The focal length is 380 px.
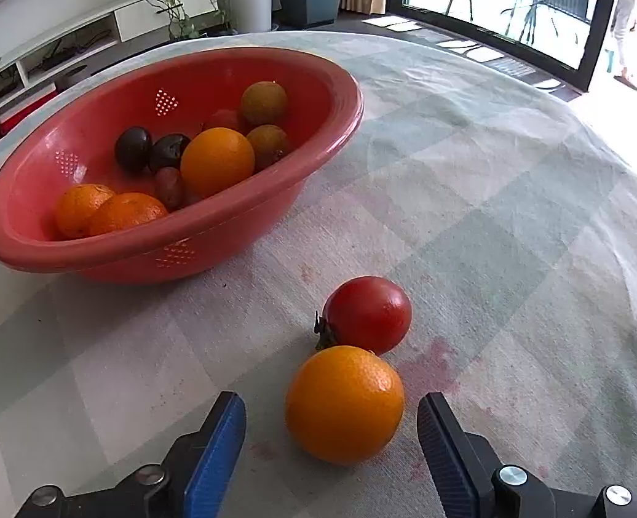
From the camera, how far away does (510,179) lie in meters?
0.213

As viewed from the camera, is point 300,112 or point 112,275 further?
point 300,112

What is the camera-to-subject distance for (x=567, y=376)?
0.129m

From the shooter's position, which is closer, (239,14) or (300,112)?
(300,112)

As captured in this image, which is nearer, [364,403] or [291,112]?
[364,403]

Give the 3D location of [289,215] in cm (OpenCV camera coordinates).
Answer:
(-1.4, -2.2, 19.1)

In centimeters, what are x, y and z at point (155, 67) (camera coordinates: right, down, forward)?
(-11.2, -13.5, 22.2)

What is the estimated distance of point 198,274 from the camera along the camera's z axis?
170mm

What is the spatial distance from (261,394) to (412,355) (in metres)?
0.060

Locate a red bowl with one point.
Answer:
(96, 255)

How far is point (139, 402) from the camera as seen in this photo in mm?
129

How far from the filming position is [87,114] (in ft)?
0.662

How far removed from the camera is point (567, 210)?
0.196 metres

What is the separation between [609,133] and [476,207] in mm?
1722

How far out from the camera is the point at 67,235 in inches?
6.44

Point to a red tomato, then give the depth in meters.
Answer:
(368, 314), 0.124 meters

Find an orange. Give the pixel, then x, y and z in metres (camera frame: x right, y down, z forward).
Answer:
[345, 404], at (0.007, 0.040, 0.099)

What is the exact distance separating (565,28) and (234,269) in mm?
2507

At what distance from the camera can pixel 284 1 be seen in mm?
1889

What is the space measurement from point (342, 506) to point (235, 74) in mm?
244
